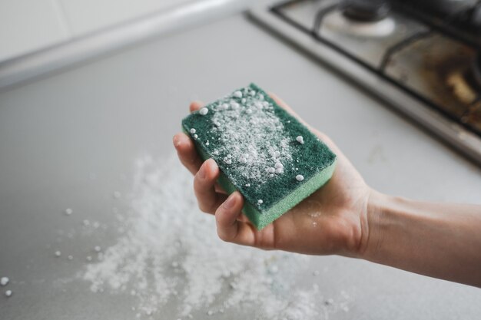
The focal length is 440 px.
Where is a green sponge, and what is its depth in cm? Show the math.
Location: (260, 153)
Edge pixels: (205, 107), (310, 194)
Size in the image = sqrt((310 - 205)**2 + (194 - 107)**2) = 136 px
Real size ~ 8.8 cm
Depth = focal length * real size / size in the image = 440 * 8.8 / 136 = 28.5 cm
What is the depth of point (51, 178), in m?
0.334
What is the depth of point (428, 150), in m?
0.355
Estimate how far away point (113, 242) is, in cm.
30.2
